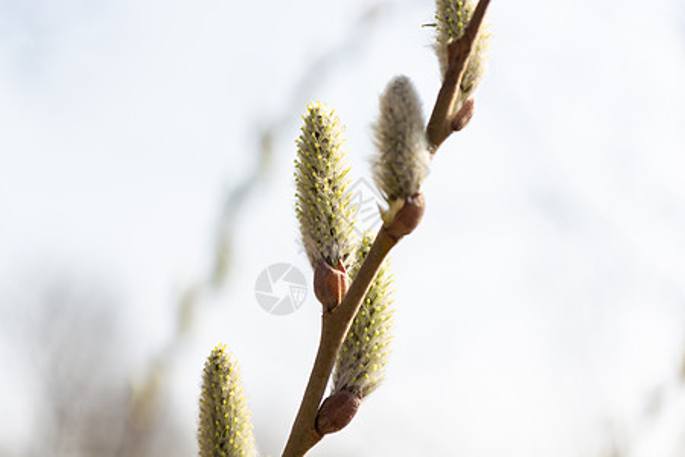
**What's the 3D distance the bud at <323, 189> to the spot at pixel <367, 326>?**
2.6 centimeters

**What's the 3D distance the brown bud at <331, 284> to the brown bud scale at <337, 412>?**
2.3 centimeters

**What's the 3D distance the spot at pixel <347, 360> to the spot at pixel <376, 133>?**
4.9 centimeters

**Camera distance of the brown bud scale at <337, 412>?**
24.0 centimeters

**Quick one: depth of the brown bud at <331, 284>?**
24.1 centimeters

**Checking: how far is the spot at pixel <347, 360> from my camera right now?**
24.6 centimeters

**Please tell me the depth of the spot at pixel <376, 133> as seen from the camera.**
21.7 centimeters

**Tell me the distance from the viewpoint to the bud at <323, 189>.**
24.5 centimeters

